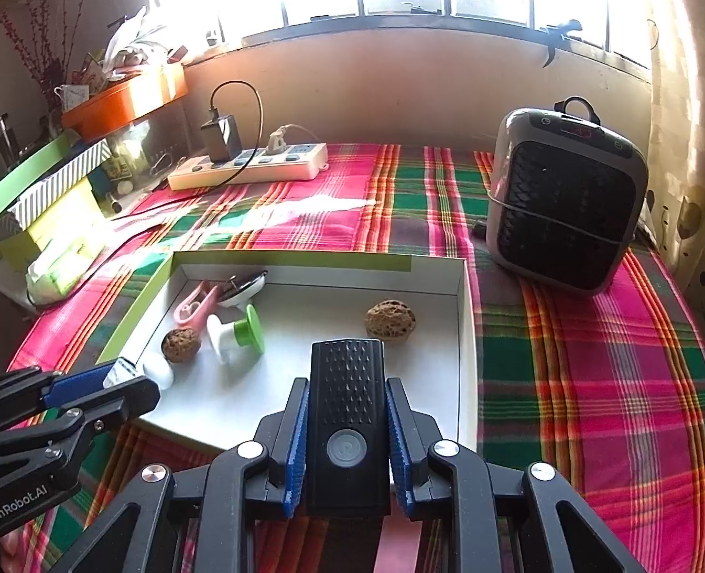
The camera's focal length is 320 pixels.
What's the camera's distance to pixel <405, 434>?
Estimated at 83 mm.
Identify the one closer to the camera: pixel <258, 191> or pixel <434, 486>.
Looks like pixel <434, 486>.
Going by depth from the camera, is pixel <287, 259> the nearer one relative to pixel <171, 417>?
No
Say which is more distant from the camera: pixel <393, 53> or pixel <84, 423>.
That would be pixel <393, 53>.
